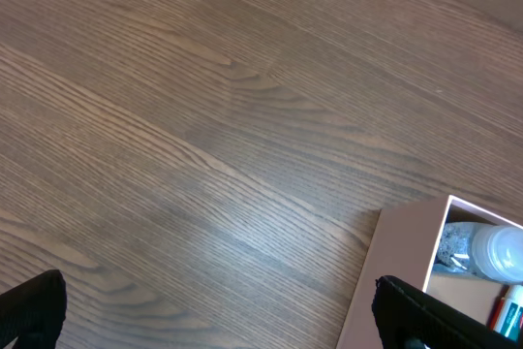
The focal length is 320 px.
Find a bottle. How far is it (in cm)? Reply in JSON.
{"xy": [483, 250], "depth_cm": 24.1}
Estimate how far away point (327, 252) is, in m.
0.352
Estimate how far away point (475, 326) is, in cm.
6.4
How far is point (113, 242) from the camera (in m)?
0.334
